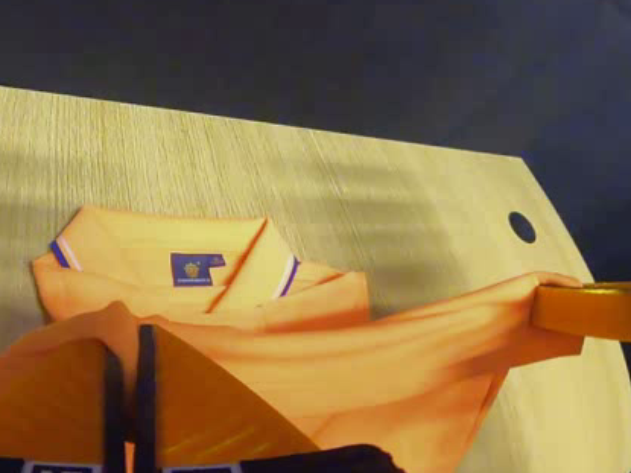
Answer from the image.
From the viewpoint of this photo, the point at (161, 231) is 325 mm away.
Seen from the camera, the point at (128, 2) lies at a depth of 297 mm.
Straight-line distance, the point at (128, 2) to the point at (269, 66): 143 mm.
The point at (20, 457) and the point at (2, 201) sit about 262 mm from each other.
